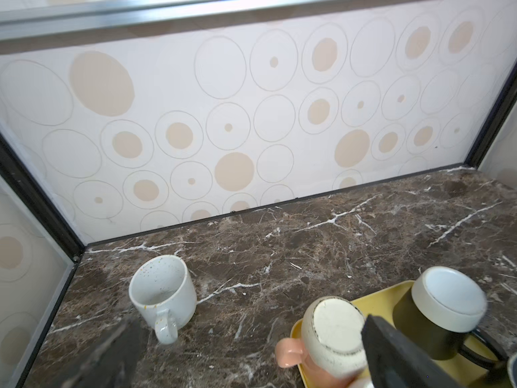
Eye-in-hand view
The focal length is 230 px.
1. If you had to point to where the handle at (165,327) is, would you point left or right of centre?
Left.
2. Panning which way, left or right, would be sensible if you want the mug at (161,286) centred in the shot?
Left.
3. Turning the camera which way, left or right, would fail to move the mug toward the centre of the frame?
Right.
